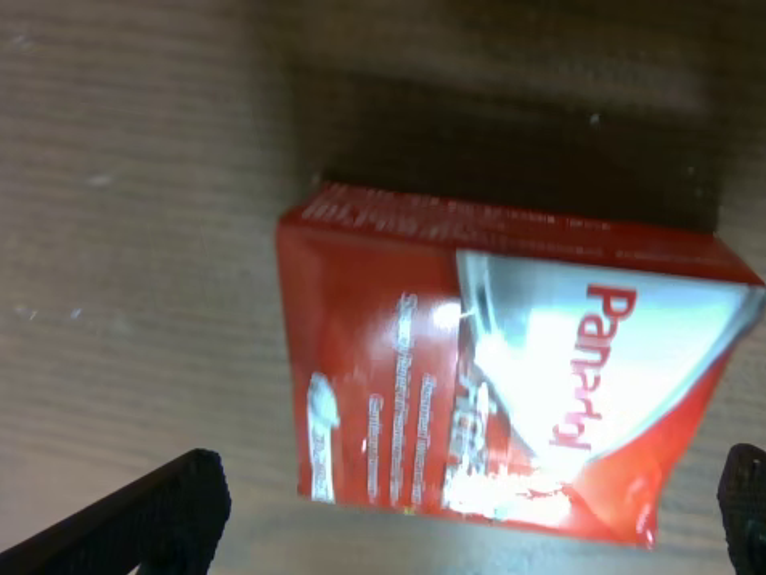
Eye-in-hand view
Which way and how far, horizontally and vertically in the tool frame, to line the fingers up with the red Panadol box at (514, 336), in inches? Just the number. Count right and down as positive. [0.4, -1.0]
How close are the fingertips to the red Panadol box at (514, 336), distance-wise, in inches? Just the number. 1.1
